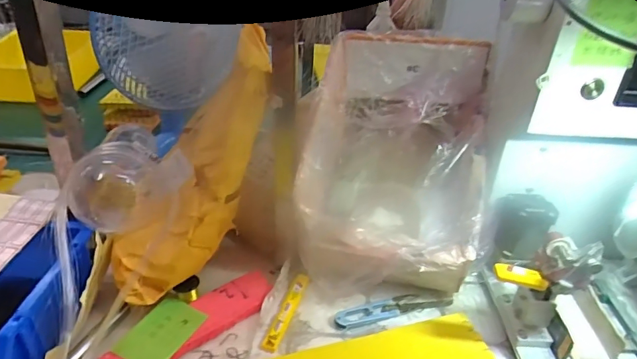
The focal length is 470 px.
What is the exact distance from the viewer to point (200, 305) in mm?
470

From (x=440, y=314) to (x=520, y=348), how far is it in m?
0.08

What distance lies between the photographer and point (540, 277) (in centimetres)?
39.0

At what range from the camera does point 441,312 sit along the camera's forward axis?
490 millimetres

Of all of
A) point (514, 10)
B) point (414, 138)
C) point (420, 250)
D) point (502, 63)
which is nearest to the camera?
point (514, 10)

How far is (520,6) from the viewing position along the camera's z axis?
1.318 ft

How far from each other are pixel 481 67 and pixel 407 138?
0.11m

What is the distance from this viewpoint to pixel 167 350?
42.4 centimetres

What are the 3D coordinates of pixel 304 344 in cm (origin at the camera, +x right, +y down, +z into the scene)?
(-1.3, 15.6, 44.9)

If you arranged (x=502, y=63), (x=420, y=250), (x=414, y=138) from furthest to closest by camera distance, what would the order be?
(x=414, y=138), (x=502, y=63), (x=420, y=250)

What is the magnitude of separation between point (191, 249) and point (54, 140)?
16.6cm

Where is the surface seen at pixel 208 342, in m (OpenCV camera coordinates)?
(-0.103, 0.153, 0.445)

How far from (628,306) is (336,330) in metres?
0.27

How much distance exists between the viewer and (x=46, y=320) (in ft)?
1.27

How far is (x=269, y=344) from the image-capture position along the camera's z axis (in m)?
0.44

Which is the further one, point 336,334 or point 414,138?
point 414,138

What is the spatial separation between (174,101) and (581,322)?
0.50 m

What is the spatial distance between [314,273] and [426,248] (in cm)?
11.7

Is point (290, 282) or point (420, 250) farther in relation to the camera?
point (290, 282)

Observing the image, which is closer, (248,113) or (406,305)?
(248,113)

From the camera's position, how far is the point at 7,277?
19.33 inches

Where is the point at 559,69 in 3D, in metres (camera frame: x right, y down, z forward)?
(0.205, -0.093, 0.404)

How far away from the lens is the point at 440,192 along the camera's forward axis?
51.3 cm
